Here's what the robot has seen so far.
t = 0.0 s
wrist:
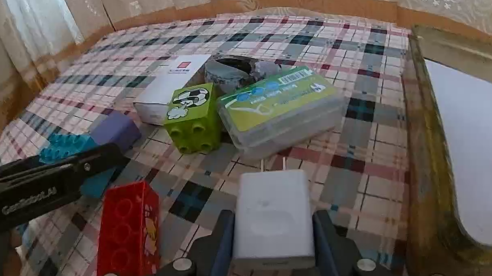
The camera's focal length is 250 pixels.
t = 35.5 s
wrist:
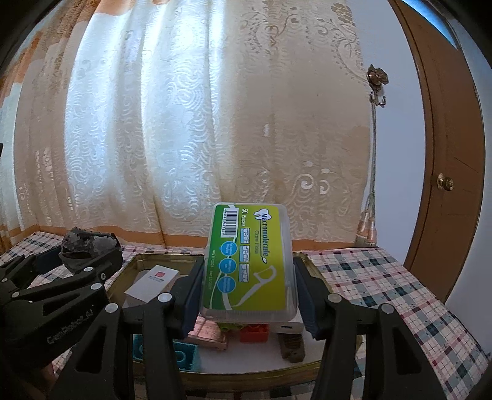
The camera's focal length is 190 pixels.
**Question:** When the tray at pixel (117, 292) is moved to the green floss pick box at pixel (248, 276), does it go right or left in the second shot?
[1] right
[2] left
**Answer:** 1

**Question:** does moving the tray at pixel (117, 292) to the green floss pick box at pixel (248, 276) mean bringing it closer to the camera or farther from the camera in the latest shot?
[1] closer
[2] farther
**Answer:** 1

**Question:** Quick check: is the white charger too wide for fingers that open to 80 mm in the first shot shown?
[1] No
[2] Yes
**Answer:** 1

